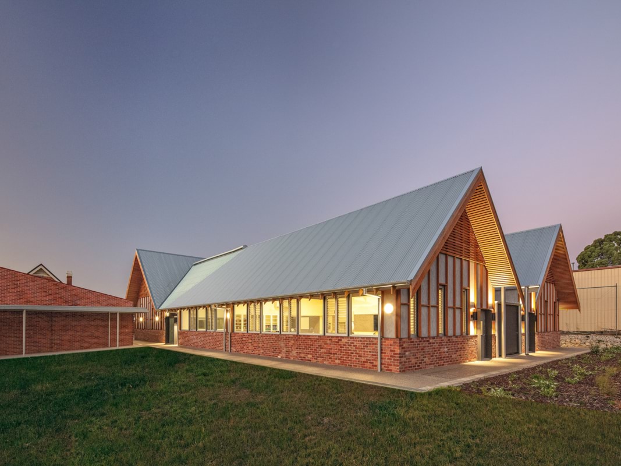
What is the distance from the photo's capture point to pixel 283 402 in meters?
10.4

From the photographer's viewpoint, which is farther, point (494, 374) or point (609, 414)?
point (494, 374)

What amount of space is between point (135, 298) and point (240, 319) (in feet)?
69.7

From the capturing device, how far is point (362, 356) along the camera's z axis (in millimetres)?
14811

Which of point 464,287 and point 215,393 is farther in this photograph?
point 464,287

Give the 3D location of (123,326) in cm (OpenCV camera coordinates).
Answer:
(-1273, 638, 2892)

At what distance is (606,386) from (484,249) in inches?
321

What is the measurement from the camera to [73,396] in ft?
40.7

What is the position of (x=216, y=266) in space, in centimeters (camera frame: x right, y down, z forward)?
(-767, 274, 3449)

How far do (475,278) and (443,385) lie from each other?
7.75 meters

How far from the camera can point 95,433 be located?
9.13 metres

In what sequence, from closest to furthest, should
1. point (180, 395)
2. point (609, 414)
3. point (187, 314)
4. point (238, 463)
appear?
point (238, 463)
point (609, 414)
point (180, 395)
point (187, 314)

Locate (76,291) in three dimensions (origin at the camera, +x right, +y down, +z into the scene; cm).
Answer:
(-1474, 370, 2675)

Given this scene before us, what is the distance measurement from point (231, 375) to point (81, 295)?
57.0ft

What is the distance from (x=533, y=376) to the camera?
1285 cm

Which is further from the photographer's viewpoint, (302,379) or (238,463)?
(302,379)

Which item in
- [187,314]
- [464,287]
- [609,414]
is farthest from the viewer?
[187,314]

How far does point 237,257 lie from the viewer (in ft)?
101

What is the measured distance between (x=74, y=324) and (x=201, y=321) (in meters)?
7.88

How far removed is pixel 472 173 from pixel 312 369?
9.50 m

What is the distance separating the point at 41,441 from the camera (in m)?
8.81

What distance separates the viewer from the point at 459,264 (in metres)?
17.1

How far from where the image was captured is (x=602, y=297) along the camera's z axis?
1284 inches
